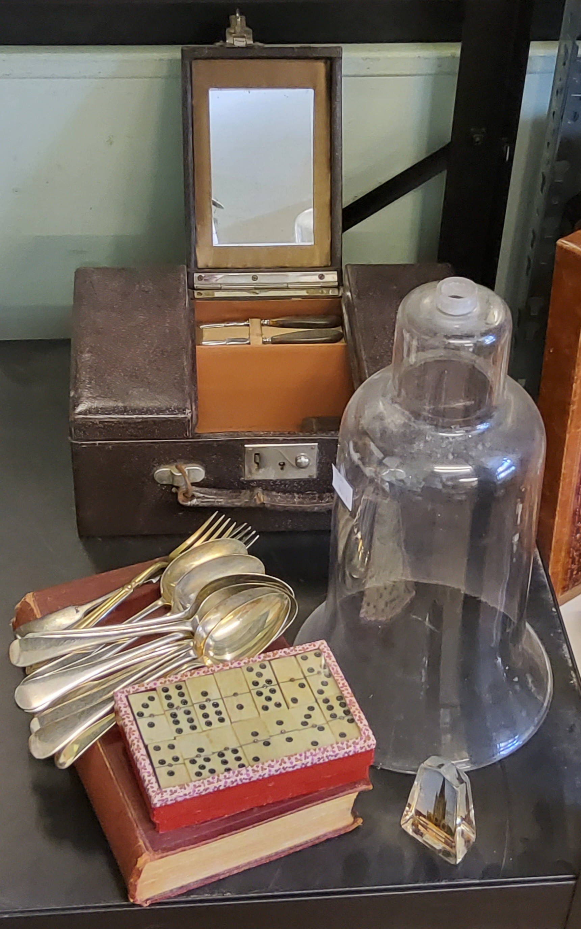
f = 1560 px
Query: How far away from the viewer does the brown leather dressing case @ (242, 274) sit?
A: 120.6 centimetres B: 84.0 centimetres C: 58.5 centimetres D: 40.7 centimetres
Result: A
Query: Can you tell how far the dressing case lid @ (262, 169) is from the camera?
A: 27.2 centimetres B: 119.9 centimetres C: 251.9 centimetres D: 57.1 centimetres
Result: B
Query: I'd like the distance from the camera to the silver spoon @ (111, 663).
A: 391.7 centimetres B: 190.9 centimetres C: 93.0 centimetres
Result: C
Query: Based on this photo, what's the distance between the brown leather dressing case @ (242, 274) and the red hardback book @ (194, 843)?
A: 32.3 centimetres B: 50.4 centimetres
Result: B
Query: Point (215, 602) and the red hardback book @ (194, 843): which is further from the camera?
A: point (215, 602) B: the red hardback book @ (194, 843)
Result: A
Query: Is the separation between point (536, 21) and the camera under 50 centimetres?
A: No B: Yes
Result: A
